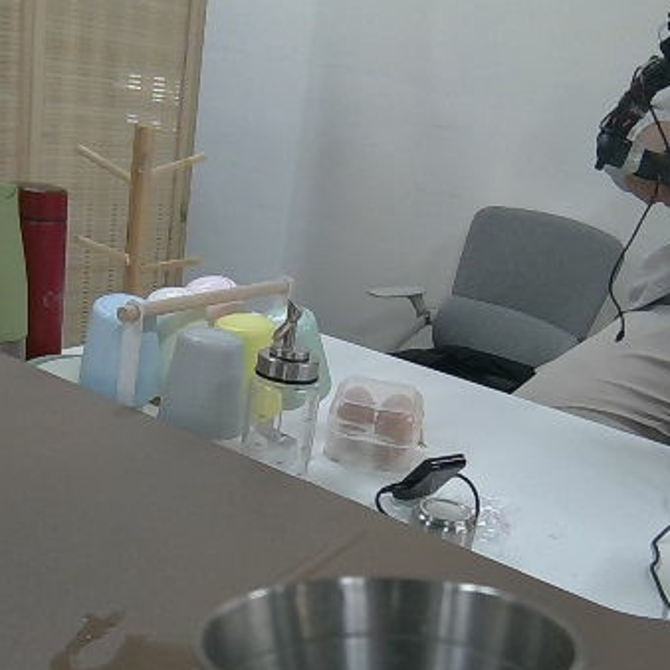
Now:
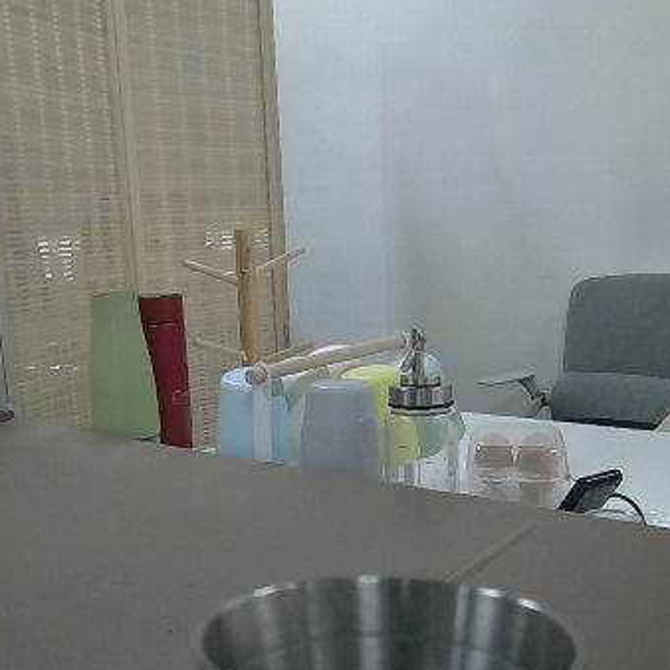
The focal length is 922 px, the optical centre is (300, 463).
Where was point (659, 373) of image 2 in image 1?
[540, 315]
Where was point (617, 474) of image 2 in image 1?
[461, 459]
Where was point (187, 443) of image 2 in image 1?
[54, 348]
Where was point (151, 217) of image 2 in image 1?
[55, 65]
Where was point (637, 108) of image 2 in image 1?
[573, 42]
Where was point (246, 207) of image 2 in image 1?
[160, 68]
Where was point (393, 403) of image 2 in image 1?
[259, 371]
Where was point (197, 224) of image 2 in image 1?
[103, 81]
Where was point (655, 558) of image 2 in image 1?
hidden
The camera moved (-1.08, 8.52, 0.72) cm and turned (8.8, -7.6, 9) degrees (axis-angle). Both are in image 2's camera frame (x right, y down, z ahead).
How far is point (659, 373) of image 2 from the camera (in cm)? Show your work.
Same point in image 1: (540, 315)
Lens distortion: small
With the camera's turn undone = (540, 315) rotated by (-8.8, 7.6, -9) degrees = (655, 408)
Disparity in y = 408 - 373 = 35 px
Pixels from centre = 408 - 463 = -55 px
Depth = (focal length × move down - pixels from centre × move ahead) / disparity = (922 × 8.52 - (-55) × 0.72) / 35 = (7855.44 - (-39.6)) / 35 = 7895.04 / 35 = 225.6 cm
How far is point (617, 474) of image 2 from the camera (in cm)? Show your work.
Same point in image 1: (461, 459)
Lens distortion: small
With the camera's turn undone = (461, 459) rotated by (-8.8, 7.6, -9) degrees = (601, 567)
Disparity in y = 567 - 474 = 93 px
Pixels from centre = 567 - 463 = 104 px
Depth = (focal length × move down - pixels from centre × move ahead) / disparity = (922 × 8.52 - 104 × 0.72) / 93 = (7855.44 - 74.88) / 93 = 7780.56 / 93 = 83.7 cm
